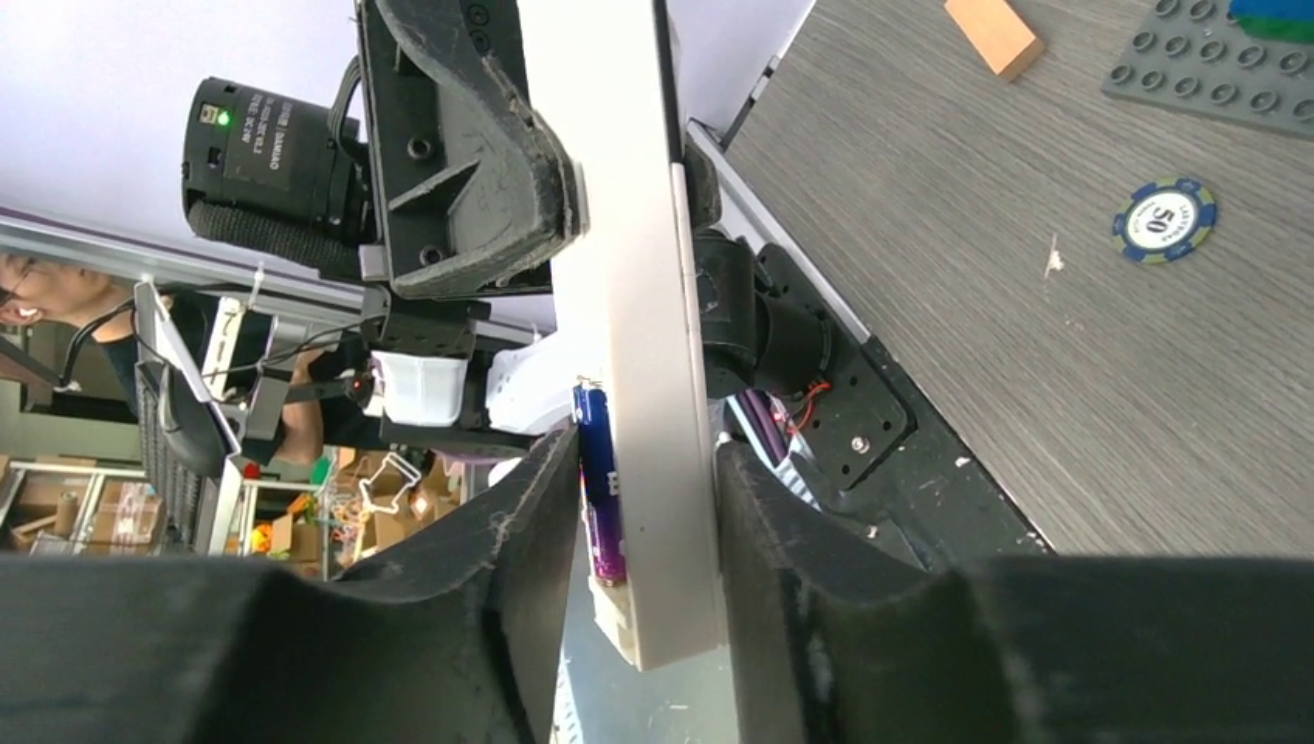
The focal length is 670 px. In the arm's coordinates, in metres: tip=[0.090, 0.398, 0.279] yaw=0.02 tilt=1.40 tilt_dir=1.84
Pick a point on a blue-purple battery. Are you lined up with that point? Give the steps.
Blue-purple battery: pixel (600, 479)
Going straight down, the gripper lands at: (1158, 543)
Offset right in the picture ≈ 0.000 m
Offset up in the picture ≈ -0.008 m (measured in the arm's xy plane; from this camera angle, the point appears above the landing spot)
Picture right, in the arm's axes = (cos(yaw), sin(yaw)) = (cos(0.02), sin(0.02)) = (1.000, 0.020)
Picture up, in the arm's axes = (-sin(yaw), cos(yaw)) = (-0.020, 1.000)
Move = offset right · picture right + offset up · picture up = 0.000 · (1.000, 0.020) + (-0.008) · (-0.020, 1.000) = (0.000, -0.008) m
Target = tip + move = (0.090, 0.398) + (0.000, -0.008) = (0.090, 0.390) m
Length of the move = √(0.000² + (-0.008)²) = 0.008 m
Lined up (within 0.02 m)? 0.008 < 0.02, so yes
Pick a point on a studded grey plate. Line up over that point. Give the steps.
Studded grey plate: pixel (1201, 70)
Going straight down, the gripper lands at: (1158, 543)
Offset right in the picture ≈ 0.072 m
Offset up in the picture ≈ 0.200 m
Picture right, in the arm's axes = (cos(yaw), sin(yaw)) = (cos(0.02), sin(0.02)) = (1.000, 0.020)
Picture up, in the arm's axes = (-sin(yaw), cos(yaw)) = (-0.020, 1.000)
Move = offset right · picture right + offset up · picture up = 0.072 · (1.000, 0.020) + 0.200 · (-0.020, 1.000) = (0.068, 0.201) m
Target = tip + move = (0.090, 0.398) + (0.068, 0.201) = (0.158, 0.599) m
Length of the move = √(0.068² + 0.201²) = 0.212 m
Lined up before the move (within 0.02 m)? 0.212 ≥ 0.02, so no
